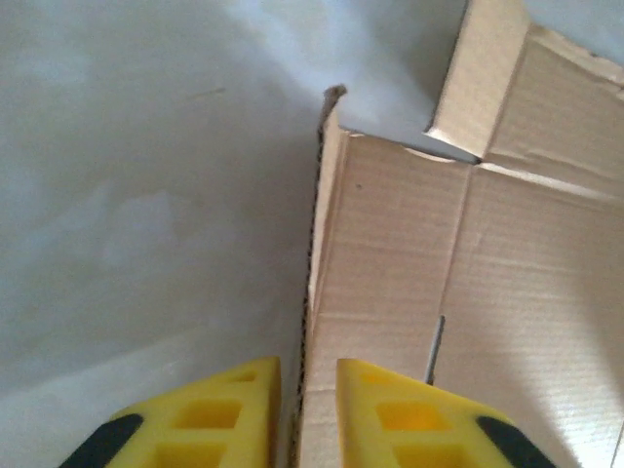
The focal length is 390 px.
Which one is less deep in the scene, point column 459, row 220 or point column 549, row 305?

Point column 459, row 220

does point column 576, row 389 exceed 10cm in distance from the camera

Yes

If you measured straight from point column 549, row 305 to point column 595, row 51 with a ruler, what would you get (cm)?

Around 11cm

Estimate, in the real 3D scene, the distance from point column 296, row 230 to point column 492, row 249. I need it in cm.

Around 8cm

What's the difference between how far point column 595, row 51 is and how far point column 296, row 230 is from the camera (cm)?

Around 4cm

